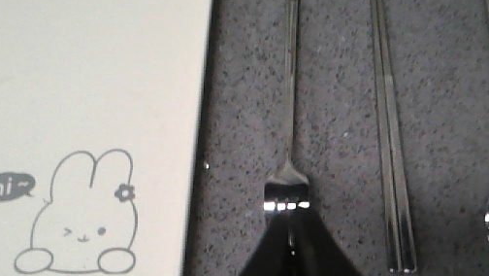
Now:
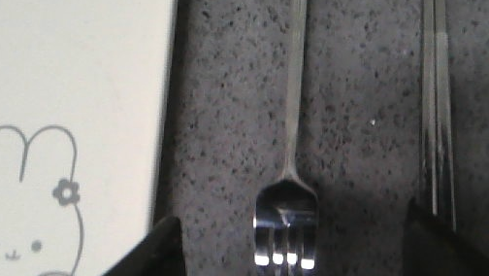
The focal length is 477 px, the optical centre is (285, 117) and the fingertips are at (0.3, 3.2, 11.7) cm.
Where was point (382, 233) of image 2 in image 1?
[356, 207]
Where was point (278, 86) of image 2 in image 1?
[277, 115]
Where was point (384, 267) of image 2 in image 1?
[359, 229]
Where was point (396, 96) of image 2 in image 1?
[360, 118]
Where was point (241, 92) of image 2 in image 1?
[251, 121]
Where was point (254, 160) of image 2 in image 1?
[262, 164]
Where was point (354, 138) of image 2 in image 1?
[333, 146]
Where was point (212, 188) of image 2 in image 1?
[232, 184]
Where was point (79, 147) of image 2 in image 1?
[134, 162]
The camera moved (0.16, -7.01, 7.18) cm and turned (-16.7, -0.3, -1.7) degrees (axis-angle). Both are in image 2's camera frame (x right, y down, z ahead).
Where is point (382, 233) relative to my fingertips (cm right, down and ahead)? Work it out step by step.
In image 1: (356, 207)
Lens distortion: small
Without the rotation = (356, 207) rotated by (16.7, 0.3, 1.7) degrees = (357, 69)
Parallax in y = 69 - 233 = -164 px
Pixels from centre = 69 - 117 = -48 px
Depth = (focal length × move down - pixels from centre × move ahead) / parallax = (477 × (-7.01) - (-48) × 7.18) / (-164) = (-3343.77 - (-344.64)) / (-164) = -2999.13 / (-164) = 18.3 cm
Right of the camera = (x - centre x) × depth / focal length = (382 - 285) × 18.3 / 477 = 3.7 cm
Down from the camera = (y - centre y) × depth / focal length = (233 - 117) × 18.3 / 477 = 4.5 cm
From the fingertips = (right, down, depth) - fingertips = (3.7, 4.5, 18.3) - (0.3, 3.2, 11.7) = (3.4, 1.3, 6.6) cm
Between the fingers? no
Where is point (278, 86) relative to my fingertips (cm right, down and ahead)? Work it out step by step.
In image 1: (277, 115)
Lens distortion: small
Without the rotation = (277, 115) rotated by (16.7, 0.3, 1.7) degrees = (281, -28)
Parallax in y = -28 - 86 = -114 px
Pixels from centre = -28 - 117 = -145 px
Depth = (focal length × move down - pixels from centre × move ahead) / parallax = (477 × (-7.01) - (-145) × 7.18) / (-114) = (-3343.77 - (-1041.1)) / (-114) = -2302.67 / (-114) = 20.2 cm
Right of the camera = (x - centre x) × depth / focal length = (278 - 285) × 20.2 / 477 = -0.3 cm
Down from the camera = (y - centre y) × depth / focal length = (86 - 117) × 20.2 / 477 = -1.3 cm
From the fingertips = (right, down, depth) - fingertips = (-0.3, -1.3, 20.2) - (0.3, 3.2, 11.7) = (-0.6, -4.5, 8.5) cm
Between the fingers? no
